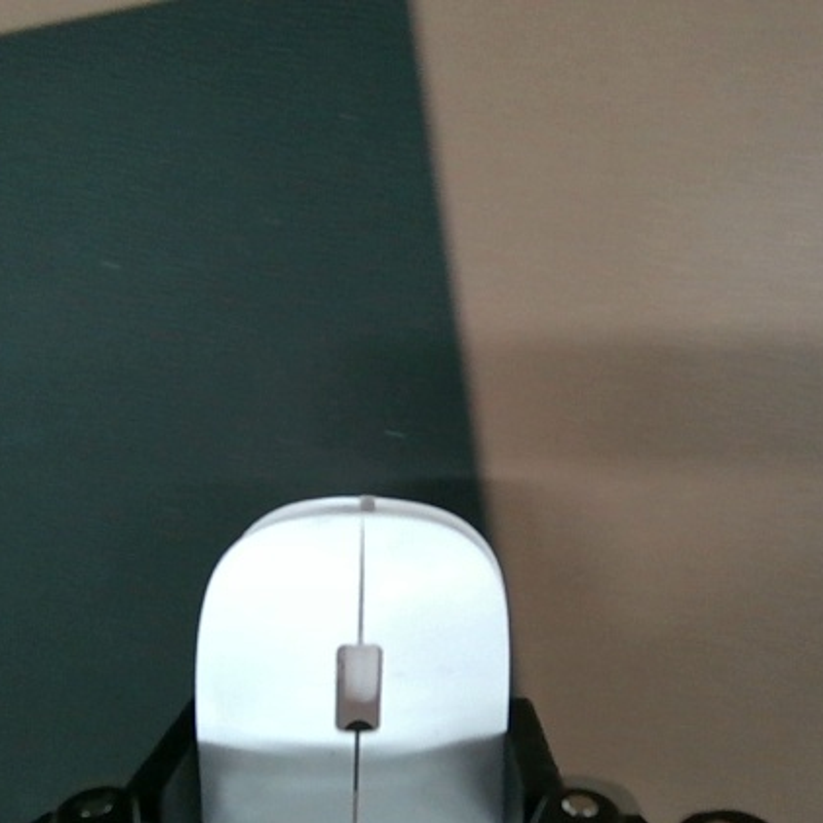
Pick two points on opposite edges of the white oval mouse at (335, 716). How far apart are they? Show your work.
Actual size ≈ 5.7 cm
Opposite edges: (197, 716), (506, 716)
Size in the image = 506 − 197 = 309 px
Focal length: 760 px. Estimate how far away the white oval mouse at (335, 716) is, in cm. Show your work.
Distance from the camera = focal length × actual size ÷ size in the image = 760 × 5.7 ÷ 309 = 14.0 cm
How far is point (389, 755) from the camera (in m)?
0.141
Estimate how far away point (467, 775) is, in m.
0.142
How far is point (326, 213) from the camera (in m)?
0.177
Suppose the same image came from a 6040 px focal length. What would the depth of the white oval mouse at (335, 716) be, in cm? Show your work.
Distance from the camera = focal length × actual size ÷ size in the image = 6040 × 5.7 ÷ 309 = 111.4 cm
